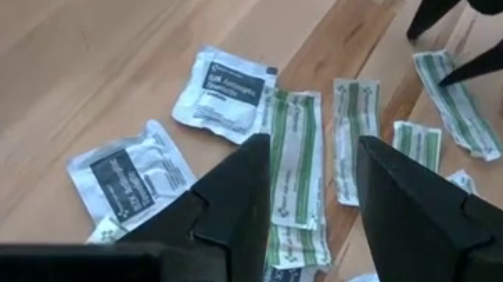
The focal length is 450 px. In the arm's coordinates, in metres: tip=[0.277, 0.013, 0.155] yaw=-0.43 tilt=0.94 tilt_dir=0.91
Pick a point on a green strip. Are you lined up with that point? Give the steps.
Green strip: at (308, 140)
Spot straight below the gripper: (208, 267)
Gap right in the picture: about 0.054 m
Gap up in the picture: about 0.075 m
Picture right, in the arm's axes = (cos(yaw), sin(yaw)) = (cos(-0.43), sin(-0.43)) = (0.909, -0.417)
Picture up, in the arm's axes = (-sin(yaw), cos(yaw)) = (0.417, 0.909)
Move = gap right * picture right + gap up * picture up = 0.054 * (0.909, -0.417) + 0.075 * (0.417, 0.909) = (0.080, 0.046) m
Goal = tip + move = (0.277, 0.013) + (0.080, 0.046) = (0.357, 0.059) m
Length of the move = sqrt(0.080^2 + 0.046^2) = 0.092 m
Lined up (within 0.02 m)? 0.092 >= 0.02, so no
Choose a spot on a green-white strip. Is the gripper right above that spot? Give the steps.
Green-white strip: at (469, 127)
Spot straight below the gripper: (208, 267)
Gap right in the picture: about 0.173 m
Gap up in the picture: about 0.098 m
Picture right, in the arm's axes = (cos(yaw), sin(yaw)) = (cos(-0.43), sin(-0.43)) = (0.909, -0.417)
Picture up, in the arm's axes = (-sin(yaw), cos(yaw)) = (0.417, 0.909)
Move = gap right * picture right + gap up * picture up = 0.173 * (0.909, -0.417) + 0.098 * (0.417, 0.909) = (0.198, 0.017) m
Goal = tip + move = (0.277, 0.013) + (0.198, 0.017) = (0.475, 0.030) m
Length of the move = sqrt(0.198^2 + 0.017^2) = 0.199 m
Lined up (within 0.02 m)? 0.199 >= 0.02, so no
